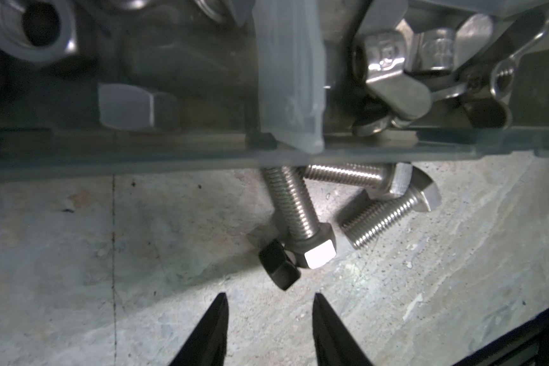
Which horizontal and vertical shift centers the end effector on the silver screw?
right by 1.3 centimetres; up by 3.3 centimetres

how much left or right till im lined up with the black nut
right by 0.6 centimetres

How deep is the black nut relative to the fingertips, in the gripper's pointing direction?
~1.0 centimetres

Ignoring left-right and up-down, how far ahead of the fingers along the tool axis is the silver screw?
~2.0 centimetres

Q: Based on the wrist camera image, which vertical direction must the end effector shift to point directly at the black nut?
up

